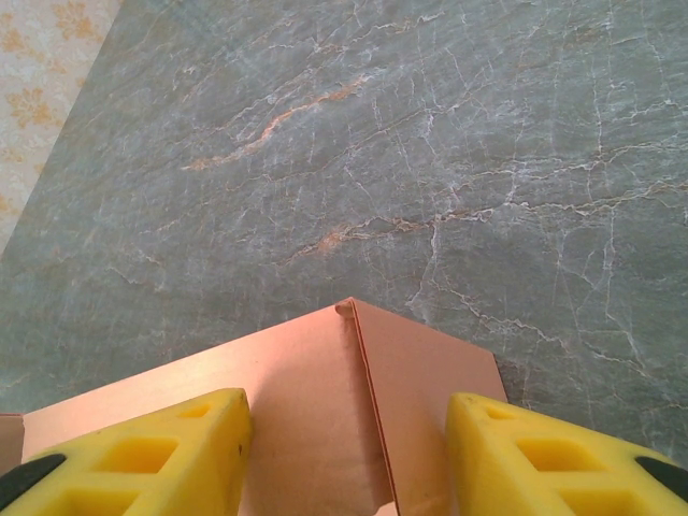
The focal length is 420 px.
depth reading for the spot at pixel x=290, y=345 (inches) = 3.8
farther object (the spot at pixel x=262, y=477 | the spot at pixel x=414, y=101) = spot at pixel x=414, y=101
the spot at pixel x=62, y=329 ↔ the spot at pixel x=262, y=477 distance (inches) = 15.1
the spot at pixel x=380, y=347 vs the spot at pixel x=62, y=329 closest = spot at pixel x=380, y=347
camera depth of the spot at pixel x=456, y=20 (inches) = 9.0
the spot at pixel x=520, y=178 depth from viewpoint (inches) = 7.1
3D dist the spot at pixel x=290, y=345 to the spot at pixel x=380, y=347 (inches) = 0.8
